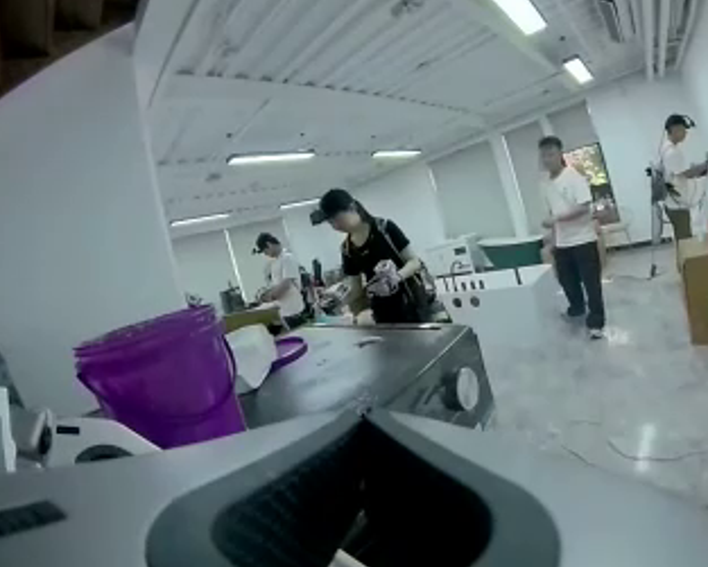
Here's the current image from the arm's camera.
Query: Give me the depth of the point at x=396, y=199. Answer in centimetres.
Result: Approx. 475.7 centimetres
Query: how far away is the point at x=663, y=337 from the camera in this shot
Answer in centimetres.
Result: Approx. 204.8 centimetres
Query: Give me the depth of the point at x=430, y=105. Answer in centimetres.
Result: Approx. 402.3 centimetres
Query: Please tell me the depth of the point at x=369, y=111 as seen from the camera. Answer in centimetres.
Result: Approx. 371.2 centimetres
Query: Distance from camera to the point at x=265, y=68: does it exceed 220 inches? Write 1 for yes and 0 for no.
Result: 0
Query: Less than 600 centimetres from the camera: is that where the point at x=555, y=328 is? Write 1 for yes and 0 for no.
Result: 1
